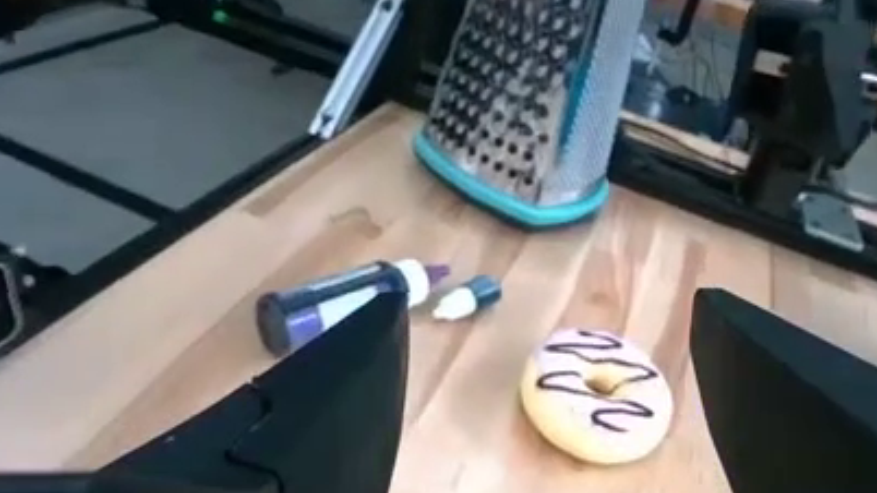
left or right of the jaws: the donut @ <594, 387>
Confirmed: right.

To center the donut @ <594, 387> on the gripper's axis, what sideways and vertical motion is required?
The gripper should go 40 mm to the right and 168 mm down.

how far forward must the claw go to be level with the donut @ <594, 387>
228 mm in the pointing direction.

